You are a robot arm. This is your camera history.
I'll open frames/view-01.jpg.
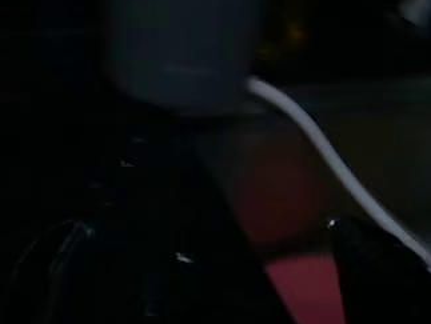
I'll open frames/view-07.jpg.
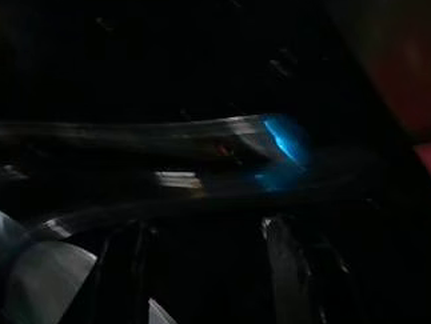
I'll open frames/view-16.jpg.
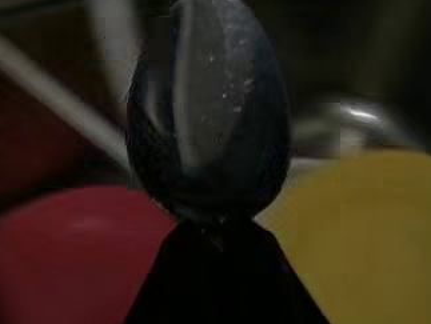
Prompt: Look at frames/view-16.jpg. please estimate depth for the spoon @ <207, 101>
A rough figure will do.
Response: 100 millimeters

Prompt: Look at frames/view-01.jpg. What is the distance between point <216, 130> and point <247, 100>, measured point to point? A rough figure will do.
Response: 38 millimeters

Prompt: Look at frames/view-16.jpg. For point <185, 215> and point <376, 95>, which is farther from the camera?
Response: Point <376, 95>

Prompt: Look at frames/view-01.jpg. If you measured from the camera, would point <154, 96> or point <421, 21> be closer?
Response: Point <154, 96>

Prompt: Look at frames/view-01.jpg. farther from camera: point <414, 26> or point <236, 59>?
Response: Point <414, 26>

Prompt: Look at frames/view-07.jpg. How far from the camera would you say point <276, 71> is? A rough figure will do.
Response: 268 millimeters

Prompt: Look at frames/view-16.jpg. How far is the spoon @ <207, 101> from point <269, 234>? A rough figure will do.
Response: 27 millimeters

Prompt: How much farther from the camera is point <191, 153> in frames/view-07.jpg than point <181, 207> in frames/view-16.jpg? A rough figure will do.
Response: 109 millimeters

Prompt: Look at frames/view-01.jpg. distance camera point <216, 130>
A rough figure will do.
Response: 408 millimeters

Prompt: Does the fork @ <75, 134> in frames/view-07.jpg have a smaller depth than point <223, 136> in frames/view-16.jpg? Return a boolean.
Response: False

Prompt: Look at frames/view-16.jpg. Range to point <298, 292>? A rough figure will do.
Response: 84 millimeters

